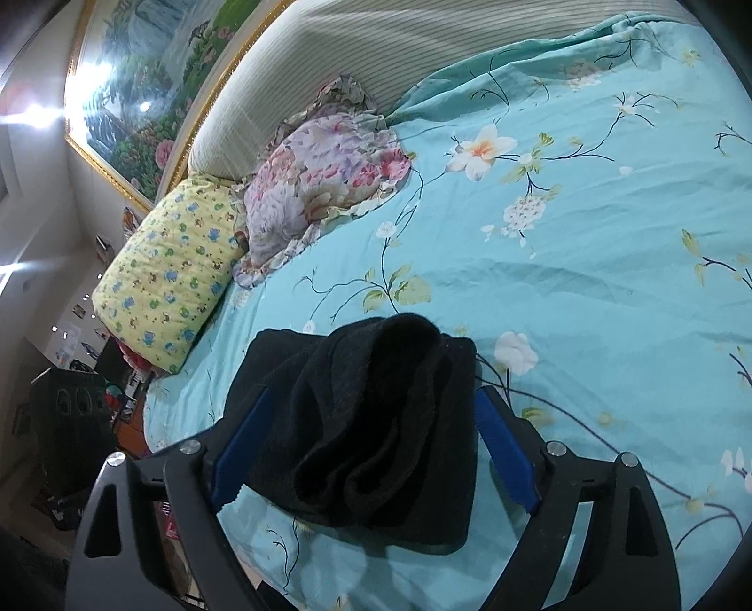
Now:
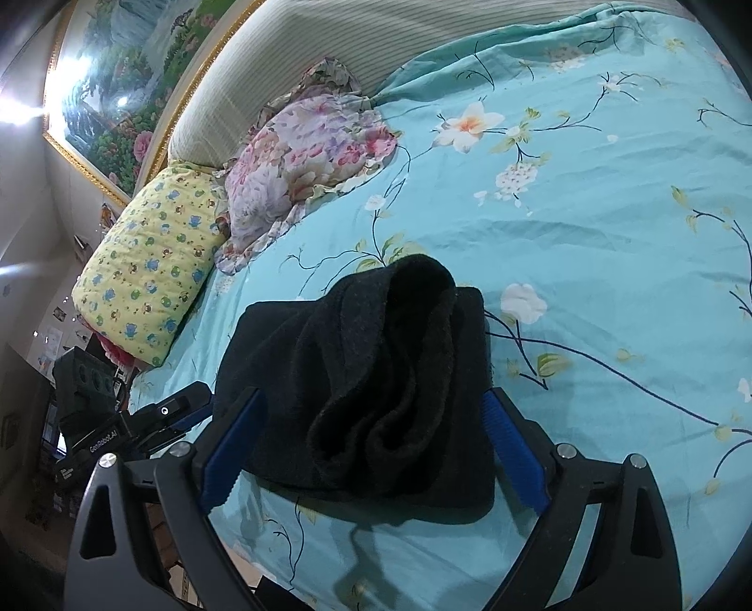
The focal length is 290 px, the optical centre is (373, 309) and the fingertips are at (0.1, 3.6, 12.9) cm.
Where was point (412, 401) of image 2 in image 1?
[391, 449]
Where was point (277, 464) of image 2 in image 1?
[271, 488]
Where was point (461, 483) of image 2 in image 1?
[433, 522]
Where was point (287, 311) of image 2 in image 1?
[292, 345]
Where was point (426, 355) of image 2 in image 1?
[409, 406]
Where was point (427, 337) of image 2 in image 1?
[412, 390]
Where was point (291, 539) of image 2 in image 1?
[287, 550]
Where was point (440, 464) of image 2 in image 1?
[415, 505]
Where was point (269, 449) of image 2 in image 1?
[264, 474]
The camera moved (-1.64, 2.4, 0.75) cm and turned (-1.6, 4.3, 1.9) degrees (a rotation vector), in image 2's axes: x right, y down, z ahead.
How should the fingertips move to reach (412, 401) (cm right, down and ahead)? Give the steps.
In image 1: (391, 449)
Lens distortion: small
With the camera's turn undone = (391, 449) rotated by (1.6, -4.3, -1.9) degrees = (374, 439)
Disparity in x = 374 - 412 = -38 px
Pixels from centre = 374 - 373 = 1 px
Depth = (focal length · move right - pixels from centre · move ahead) / disparity = (290 · (-1.64) - 1 · 0.75) / (-38) = (-475.6 - 0.75) / (-38) = -476.35 / (-38) = 12.5 cm
Right of the camera ≈ 1.8 cm
Down from the camera ≈ 4.2 cm
Offset = (right, down, depth) - fingertips = (1.8, 4.2, 12.5) - (0.1, 3.6, 12.9) = (1.7, 0.6, -0.4) cm
Between the fingers? yes
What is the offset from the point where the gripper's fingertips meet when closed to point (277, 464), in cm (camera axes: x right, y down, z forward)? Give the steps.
In image 1: (271, 488)
Lens distortion: too large to triangulate
Estimated depth ≈ 16.2 cm
Right of the camera ≈ -6.2 cm
Down from the camera ≈ 10.1 cm
Offset = (right, down, depth) - fingertips = (-6.2, 10.1, 16.2) - (0.1, 3.6, 12.9) = (-6.3, 6.5, 3.3) cm
Between the fingers? no
